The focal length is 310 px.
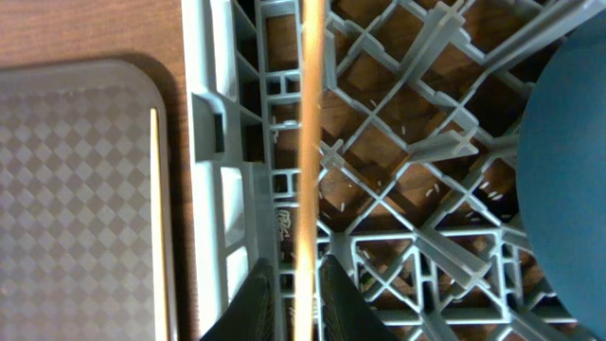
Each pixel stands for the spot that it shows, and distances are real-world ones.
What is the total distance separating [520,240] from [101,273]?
29.1 cm

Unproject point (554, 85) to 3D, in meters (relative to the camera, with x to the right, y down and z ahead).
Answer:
(0.116, -0.038, 0.138)

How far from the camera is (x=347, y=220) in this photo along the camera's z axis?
0.711 feet

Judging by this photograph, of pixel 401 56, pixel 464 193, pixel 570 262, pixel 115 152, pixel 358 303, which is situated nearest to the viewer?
pixel 358 303

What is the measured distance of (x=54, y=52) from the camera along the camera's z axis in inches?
9.87

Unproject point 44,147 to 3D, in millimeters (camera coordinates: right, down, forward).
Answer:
(-208, -18, 247)

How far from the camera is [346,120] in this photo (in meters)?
0.218

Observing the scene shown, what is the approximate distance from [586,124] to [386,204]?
10.2 cm

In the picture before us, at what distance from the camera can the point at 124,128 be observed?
0.239m

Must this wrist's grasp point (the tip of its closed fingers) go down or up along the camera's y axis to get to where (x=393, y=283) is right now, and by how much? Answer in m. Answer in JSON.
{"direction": "down", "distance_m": 0.039}

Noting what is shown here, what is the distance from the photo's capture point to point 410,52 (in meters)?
0.170

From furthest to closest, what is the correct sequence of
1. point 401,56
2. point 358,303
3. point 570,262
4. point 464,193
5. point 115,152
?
point 115,152
point 401,56
point 464,193
point 570,262
point 358,303

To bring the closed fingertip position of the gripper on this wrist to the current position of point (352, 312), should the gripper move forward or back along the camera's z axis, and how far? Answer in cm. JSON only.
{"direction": "back", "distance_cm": 3.4}

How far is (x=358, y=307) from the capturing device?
0.206 ft

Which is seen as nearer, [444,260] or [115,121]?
[444,260]

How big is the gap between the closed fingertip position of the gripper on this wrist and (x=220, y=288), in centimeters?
4.9

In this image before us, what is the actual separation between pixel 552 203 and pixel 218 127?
152mm

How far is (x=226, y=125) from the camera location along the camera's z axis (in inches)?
5.87

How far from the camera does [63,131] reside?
246 mm

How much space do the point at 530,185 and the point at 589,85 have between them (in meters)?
0.046

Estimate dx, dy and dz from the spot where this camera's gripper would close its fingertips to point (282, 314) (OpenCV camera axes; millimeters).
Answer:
(-12, 62, 110)

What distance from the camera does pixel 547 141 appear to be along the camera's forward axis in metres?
0.134

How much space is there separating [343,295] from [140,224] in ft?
0.702

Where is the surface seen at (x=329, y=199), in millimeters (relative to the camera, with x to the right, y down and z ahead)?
(21, 22, 219)

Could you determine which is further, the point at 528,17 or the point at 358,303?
the point at 528,17

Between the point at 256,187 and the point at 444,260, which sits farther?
the point at 256,187

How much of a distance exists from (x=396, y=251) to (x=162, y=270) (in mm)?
171
